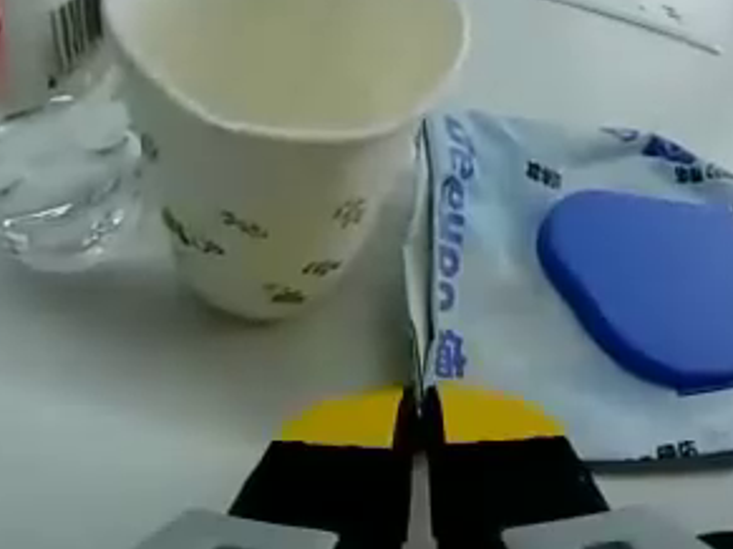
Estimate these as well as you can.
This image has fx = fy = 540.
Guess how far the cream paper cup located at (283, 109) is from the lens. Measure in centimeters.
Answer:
Approximately 12.7 cm
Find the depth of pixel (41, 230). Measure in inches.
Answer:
Approximately 4.7 in
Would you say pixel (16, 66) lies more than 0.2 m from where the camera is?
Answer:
Nope
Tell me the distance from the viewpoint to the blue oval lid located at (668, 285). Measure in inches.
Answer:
Approximately 6.0 in
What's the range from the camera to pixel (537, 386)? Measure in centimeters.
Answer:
Approximately 13.4 cm
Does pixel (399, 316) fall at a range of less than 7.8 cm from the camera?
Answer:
Nope
